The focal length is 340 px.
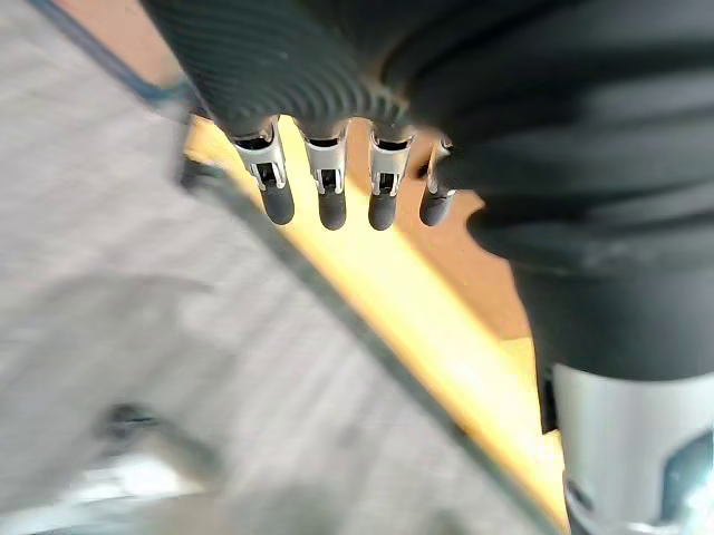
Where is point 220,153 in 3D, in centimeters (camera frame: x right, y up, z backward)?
(-23.9, 20.3, -55.1)

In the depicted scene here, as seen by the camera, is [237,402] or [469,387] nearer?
[237,402]

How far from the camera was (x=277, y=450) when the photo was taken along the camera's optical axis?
0.583 metres

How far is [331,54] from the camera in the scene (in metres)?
0.064

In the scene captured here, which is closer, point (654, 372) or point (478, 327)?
point (654, 372)

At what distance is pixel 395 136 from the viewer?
109mm

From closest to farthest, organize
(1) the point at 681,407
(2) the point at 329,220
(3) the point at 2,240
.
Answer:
(1) the point at 681,407, (2) the point at 329,220, (3) the point at 2,240

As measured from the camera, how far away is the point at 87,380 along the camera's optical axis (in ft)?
1.550

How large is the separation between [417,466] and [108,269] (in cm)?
69.5

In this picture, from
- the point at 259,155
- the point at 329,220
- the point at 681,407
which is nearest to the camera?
the point at 681,407

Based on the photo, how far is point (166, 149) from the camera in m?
0.628

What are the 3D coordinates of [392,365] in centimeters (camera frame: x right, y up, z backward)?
(5.6, -19.9, -77.0)

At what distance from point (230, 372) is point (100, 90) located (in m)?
0.553

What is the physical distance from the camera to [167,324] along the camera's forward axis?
54.4 cm

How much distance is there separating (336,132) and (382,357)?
690 millimetres

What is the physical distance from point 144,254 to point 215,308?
14.0 centimetres

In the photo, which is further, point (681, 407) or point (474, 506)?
point (474, 506)

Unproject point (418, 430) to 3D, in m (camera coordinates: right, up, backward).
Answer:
(0.116, -0.344, -0.762)

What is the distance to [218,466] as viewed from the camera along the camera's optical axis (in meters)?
0.529

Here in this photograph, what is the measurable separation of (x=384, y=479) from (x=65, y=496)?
0.508 metres

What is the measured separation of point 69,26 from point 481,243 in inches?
35.93

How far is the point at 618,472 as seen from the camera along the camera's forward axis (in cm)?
6.3

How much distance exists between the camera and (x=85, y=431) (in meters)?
0.457
